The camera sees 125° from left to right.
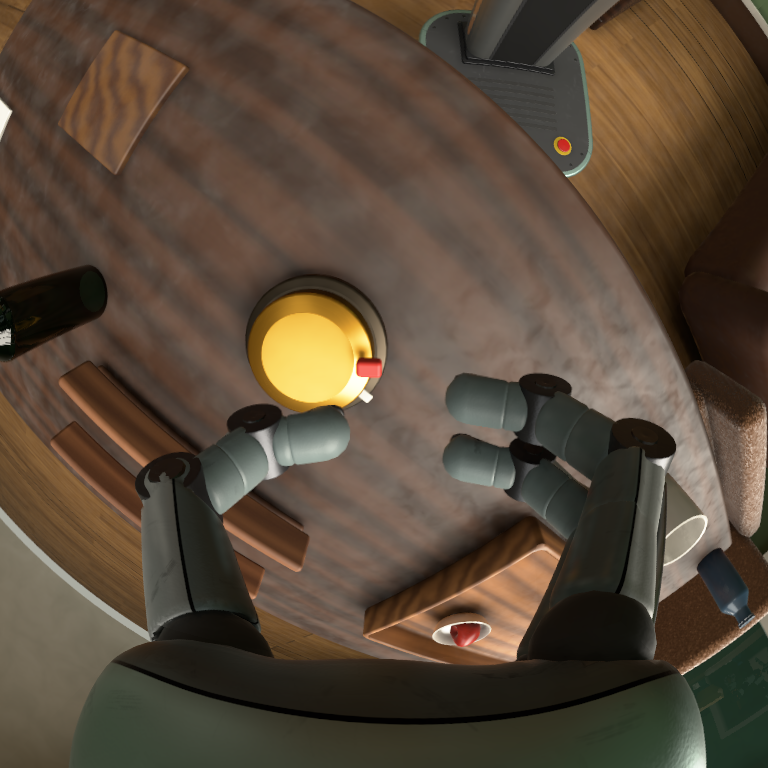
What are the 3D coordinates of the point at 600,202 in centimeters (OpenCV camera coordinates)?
(69.5, -58.3, 87.3)

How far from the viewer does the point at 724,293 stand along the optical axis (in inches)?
22.28

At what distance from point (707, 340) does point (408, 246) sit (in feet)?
3.350

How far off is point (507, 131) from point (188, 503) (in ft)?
0.971

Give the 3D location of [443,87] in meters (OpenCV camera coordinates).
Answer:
(0.045, -0.224, 0.196)

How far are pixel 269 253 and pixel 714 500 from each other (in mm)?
697

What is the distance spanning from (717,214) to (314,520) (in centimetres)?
166.6

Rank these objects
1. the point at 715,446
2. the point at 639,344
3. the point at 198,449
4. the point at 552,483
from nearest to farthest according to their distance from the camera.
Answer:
the point at 552,483 < the point at 639,344 < the point at 198,449 < the point at 715,446

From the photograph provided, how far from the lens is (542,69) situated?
52.9 centimetres

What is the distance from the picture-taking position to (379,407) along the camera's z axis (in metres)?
0.311

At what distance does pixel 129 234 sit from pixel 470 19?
2.551 ft

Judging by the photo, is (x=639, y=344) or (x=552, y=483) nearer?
(x=552, y=483)

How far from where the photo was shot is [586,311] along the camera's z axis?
26.5 centimetres

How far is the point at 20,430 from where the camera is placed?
1.419m

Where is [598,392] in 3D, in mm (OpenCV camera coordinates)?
(207, 8, 296)

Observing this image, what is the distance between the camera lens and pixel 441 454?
1.083 ft

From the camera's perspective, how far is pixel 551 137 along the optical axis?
0.614 meters

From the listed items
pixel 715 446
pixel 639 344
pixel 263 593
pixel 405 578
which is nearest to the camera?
pixel 639 344

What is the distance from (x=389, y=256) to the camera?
256mm

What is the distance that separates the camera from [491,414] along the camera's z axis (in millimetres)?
96

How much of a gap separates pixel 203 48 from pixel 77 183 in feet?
0.611

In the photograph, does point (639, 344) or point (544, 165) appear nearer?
point (544, 165)

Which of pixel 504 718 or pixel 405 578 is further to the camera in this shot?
pixel 405 578
